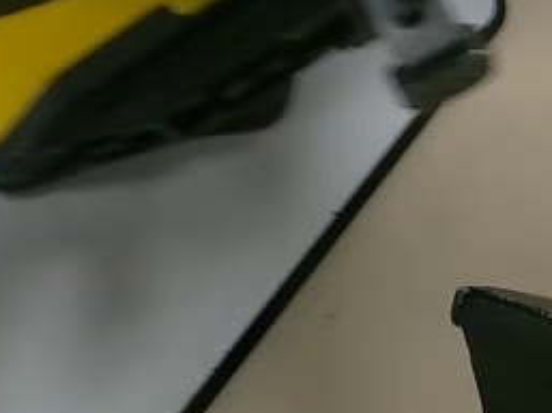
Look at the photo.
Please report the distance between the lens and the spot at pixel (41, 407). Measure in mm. 172
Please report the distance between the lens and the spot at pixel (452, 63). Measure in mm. 138
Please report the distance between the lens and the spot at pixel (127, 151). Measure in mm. 154
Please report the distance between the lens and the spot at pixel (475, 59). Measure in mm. 144
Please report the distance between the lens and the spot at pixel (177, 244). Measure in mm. 197
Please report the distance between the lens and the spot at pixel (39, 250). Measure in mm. 179
